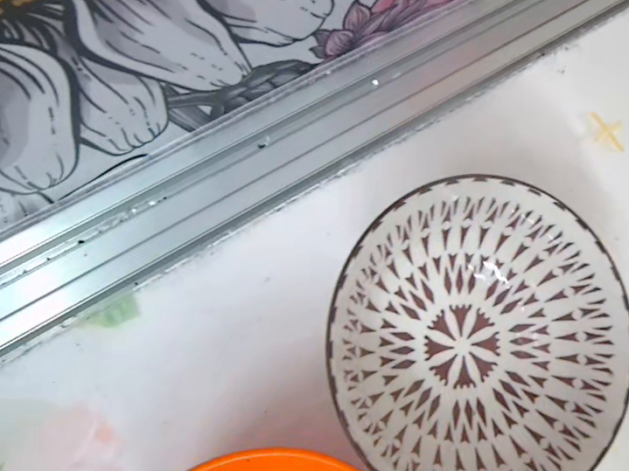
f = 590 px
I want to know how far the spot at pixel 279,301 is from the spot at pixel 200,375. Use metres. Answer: roughly 0.041m
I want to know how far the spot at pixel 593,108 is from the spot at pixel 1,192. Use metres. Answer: roughly 0.270m
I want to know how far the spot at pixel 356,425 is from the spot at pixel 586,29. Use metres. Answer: roughly 0.222m
